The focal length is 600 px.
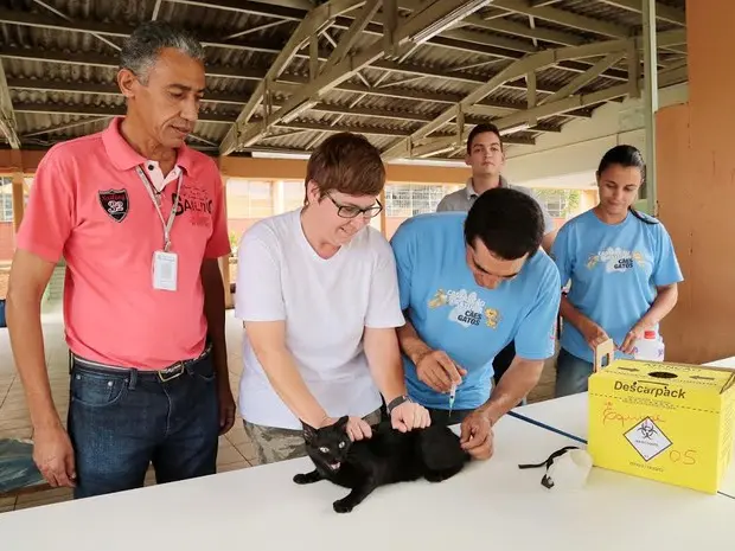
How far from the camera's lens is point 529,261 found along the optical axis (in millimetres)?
1511

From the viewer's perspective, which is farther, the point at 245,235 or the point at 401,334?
the point at 401,334

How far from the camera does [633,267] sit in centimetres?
217

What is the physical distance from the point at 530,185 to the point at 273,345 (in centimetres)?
1176

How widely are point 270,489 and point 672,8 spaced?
6417 millimetres

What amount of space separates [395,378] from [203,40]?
5.74 meters

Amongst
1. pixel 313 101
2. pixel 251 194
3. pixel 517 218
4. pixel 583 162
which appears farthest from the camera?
pixel 251 194

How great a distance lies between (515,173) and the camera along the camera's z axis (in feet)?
41.1

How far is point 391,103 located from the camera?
9.30 meters

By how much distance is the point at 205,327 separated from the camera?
1.44 metres

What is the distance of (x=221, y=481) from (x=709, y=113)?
8.39 feet

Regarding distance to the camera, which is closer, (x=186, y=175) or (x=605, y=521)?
(x=605, y=521)

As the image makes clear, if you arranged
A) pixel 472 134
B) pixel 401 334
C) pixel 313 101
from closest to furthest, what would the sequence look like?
pixel 401 334 < pixel 472 134 < pixel 313 101

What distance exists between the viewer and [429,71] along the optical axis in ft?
25.3

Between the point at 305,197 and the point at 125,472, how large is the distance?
72 centimetres

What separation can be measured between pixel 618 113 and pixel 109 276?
10315mm

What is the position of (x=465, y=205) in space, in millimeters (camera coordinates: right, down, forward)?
(450, -322, 2764)

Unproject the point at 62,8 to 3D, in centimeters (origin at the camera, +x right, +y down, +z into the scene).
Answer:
(-279, -244, 548)

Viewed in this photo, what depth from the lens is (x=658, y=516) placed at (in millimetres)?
1041

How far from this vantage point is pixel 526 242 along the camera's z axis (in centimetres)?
126

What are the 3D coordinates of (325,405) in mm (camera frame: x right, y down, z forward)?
(-97, 300, 1380)

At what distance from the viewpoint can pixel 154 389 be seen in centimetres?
131

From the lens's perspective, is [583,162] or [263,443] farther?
[583,162]
